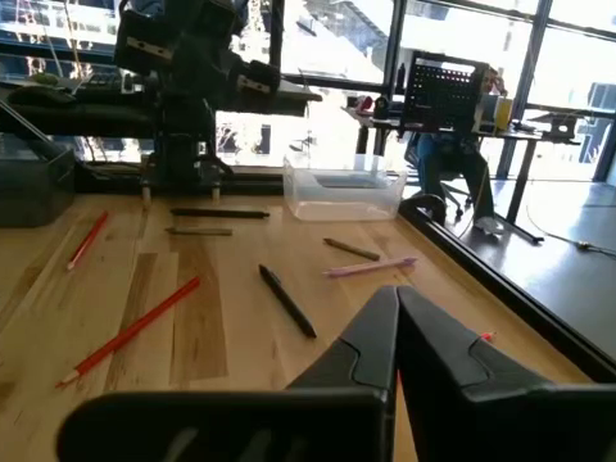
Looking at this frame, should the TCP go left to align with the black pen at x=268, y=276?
yes
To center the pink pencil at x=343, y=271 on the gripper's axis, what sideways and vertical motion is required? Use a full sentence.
Aligning the claw with the pink pencil at x=343, y=271 in the gripper's own frame takes 1.3in left and 6.8in down.
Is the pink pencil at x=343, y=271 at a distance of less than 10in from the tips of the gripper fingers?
no
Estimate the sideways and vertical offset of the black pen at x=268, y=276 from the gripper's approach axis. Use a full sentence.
To center the black pen at x=268, y=276 on the tool axis, the gripper moves 4.6in left and 6.3in down.
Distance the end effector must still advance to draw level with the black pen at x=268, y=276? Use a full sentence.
The forward offset of the black pen at x=268, y=276 from the gripper's fingertips along the tool axis is 13.1in.
